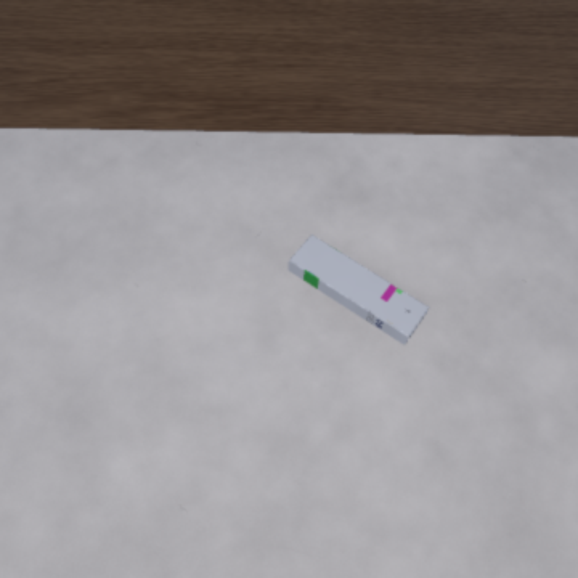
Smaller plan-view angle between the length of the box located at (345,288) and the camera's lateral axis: 36 degrees
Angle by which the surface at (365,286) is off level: 0 degrees
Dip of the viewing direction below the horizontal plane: 61 degrees
